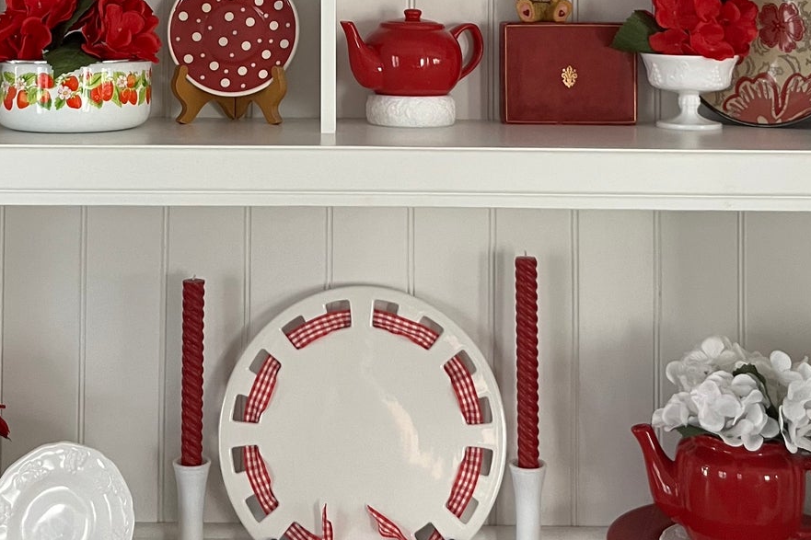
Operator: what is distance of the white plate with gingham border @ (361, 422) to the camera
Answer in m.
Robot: Relative to the camera, the white plate with gingham border @ (361, 422) sits at a depth of 2.068 m.
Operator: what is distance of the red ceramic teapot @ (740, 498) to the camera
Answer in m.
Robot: Relative to the camera, the red ceramic teapot @ (740, 498) sits at a depth of 1.886 m.
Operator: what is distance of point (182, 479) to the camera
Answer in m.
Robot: Relative to the camera, point (182, 479) sits at a depth of 2.042 m.
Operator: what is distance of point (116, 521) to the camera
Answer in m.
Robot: Relative to the camera, point (116, 521) sits at a depth of 1.937 m.
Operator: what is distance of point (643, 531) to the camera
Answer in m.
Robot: Relative to the camera, point (643, 531) sits at a depth of 2.005 m.
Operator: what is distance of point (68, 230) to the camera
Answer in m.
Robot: Relative to the camera, point (68, 230) sits at a depth of 2.118 m.
